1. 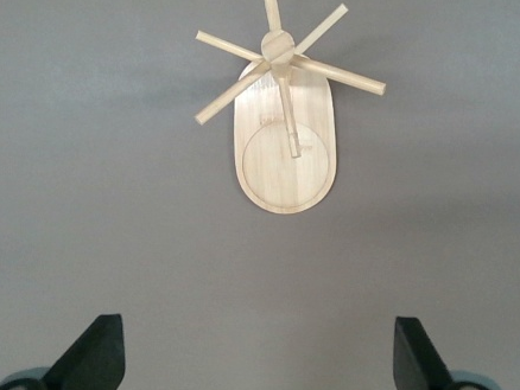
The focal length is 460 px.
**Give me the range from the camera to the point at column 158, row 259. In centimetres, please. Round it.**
Depth: 67 centimeters.

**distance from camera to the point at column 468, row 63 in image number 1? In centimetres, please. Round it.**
60 centimeters, roughly.

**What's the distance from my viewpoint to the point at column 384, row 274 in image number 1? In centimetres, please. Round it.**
It's about 66 centimeters away.

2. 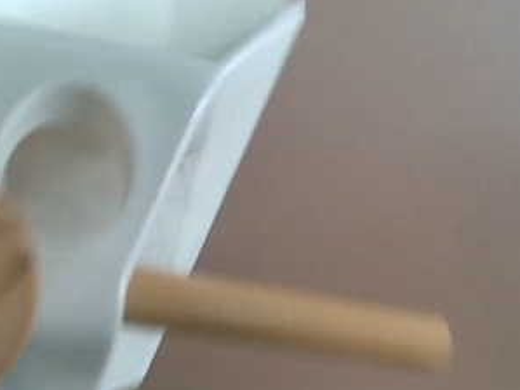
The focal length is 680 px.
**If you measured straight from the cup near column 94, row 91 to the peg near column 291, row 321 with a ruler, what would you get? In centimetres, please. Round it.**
They're about 5 centimeters apart.

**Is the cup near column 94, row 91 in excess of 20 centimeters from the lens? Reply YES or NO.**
NO

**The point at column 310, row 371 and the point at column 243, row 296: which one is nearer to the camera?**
The nearer one is the point at column 243, row 296.

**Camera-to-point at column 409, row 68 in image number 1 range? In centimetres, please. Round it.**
60 centimeters or so.

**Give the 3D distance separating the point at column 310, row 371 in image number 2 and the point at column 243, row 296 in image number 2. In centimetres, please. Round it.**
~40 centimeters

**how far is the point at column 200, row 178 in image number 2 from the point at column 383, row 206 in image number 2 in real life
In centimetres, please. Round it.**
I get 42 centimeters.

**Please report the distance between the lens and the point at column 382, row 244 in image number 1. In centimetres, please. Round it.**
Somewhere near 65 centimeters.

